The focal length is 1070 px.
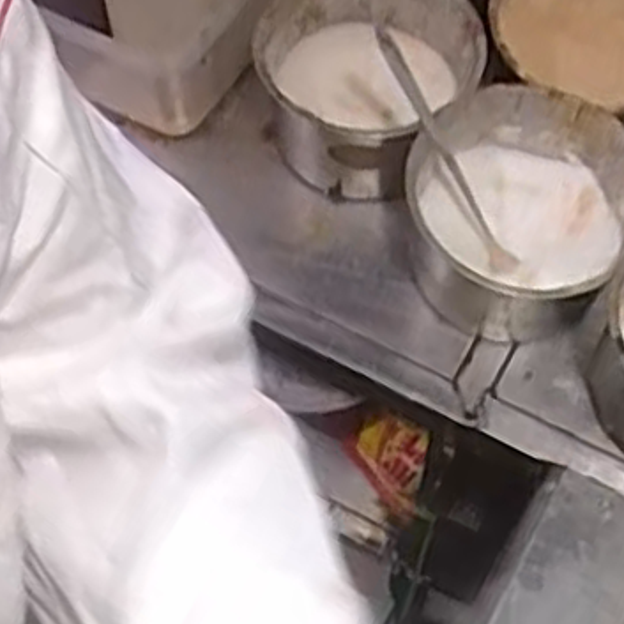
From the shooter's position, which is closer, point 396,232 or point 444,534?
point 396,232

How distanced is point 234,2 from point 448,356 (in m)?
0.282

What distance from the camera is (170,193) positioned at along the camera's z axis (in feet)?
1.302

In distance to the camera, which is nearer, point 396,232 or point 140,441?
point 140,441

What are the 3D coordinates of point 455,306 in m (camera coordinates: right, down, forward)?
(0.097, -0.003, 0.721)

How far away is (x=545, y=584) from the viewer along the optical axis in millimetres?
627

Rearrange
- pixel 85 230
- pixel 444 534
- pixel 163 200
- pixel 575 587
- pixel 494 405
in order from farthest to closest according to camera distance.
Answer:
pixel 444 534, pixel 494 405, pixel 575 587, pixel 163 200, pixel 85 230

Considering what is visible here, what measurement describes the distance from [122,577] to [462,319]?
418mm

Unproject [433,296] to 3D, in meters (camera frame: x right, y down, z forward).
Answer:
(0.083, -0.011, 0.729)

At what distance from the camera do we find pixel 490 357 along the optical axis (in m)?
0.713

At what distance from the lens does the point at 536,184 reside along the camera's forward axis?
738mm

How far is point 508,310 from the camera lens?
0.698 metres

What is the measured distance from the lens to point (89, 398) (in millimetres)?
325

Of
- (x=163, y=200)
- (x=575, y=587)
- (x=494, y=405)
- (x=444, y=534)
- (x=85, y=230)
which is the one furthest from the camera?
(x=444, y=534)

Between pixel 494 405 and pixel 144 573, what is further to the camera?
pixel 494 405

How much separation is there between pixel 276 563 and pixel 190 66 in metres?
0.470

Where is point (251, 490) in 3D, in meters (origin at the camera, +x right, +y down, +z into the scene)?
(-0.020, 0.060, 0.354)

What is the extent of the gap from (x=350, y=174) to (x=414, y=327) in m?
0.114

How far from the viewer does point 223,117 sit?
82.8cm

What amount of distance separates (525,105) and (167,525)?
46.3 cm

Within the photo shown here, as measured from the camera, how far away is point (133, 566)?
338mm

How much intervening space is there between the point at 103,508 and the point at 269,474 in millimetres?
56

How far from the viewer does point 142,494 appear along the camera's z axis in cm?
33.7
